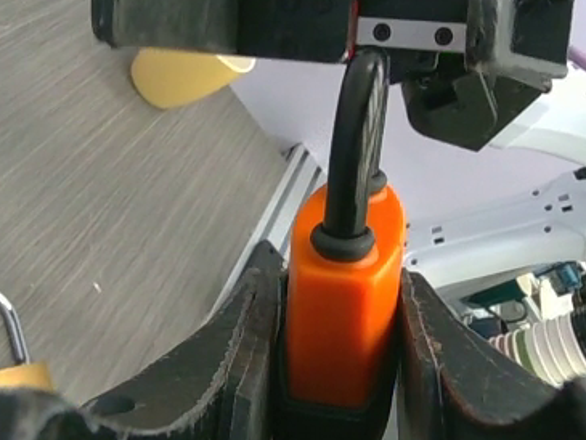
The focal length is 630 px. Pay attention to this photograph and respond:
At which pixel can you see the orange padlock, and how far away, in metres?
(341, 296), 0.105 metres

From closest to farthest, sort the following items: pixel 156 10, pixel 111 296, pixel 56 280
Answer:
1. pixel 156 10
2. pixel 56 280
3. pixel 111 296

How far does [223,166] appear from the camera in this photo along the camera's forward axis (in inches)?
27.49

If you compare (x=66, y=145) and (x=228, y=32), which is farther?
(x=66, y=145)

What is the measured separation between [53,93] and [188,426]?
1.748 ft

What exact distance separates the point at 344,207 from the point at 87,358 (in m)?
0.409

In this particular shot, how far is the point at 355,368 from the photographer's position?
0.111 m

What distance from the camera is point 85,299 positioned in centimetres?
48.6

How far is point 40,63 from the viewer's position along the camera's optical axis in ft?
1.777

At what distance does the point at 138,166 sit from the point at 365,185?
511 millimetres

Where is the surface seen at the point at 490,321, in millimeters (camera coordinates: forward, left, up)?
(1010, -323, -167)

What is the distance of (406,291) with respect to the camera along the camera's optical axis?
121 mm

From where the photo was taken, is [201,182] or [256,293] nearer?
[256,293]

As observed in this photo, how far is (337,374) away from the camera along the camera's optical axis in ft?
0.368

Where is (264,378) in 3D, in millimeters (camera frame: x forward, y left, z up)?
(97, 4, -24)

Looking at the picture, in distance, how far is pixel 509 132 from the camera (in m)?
0.357

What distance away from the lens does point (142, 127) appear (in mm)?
612

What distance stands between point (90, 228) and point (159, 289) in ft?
0.256
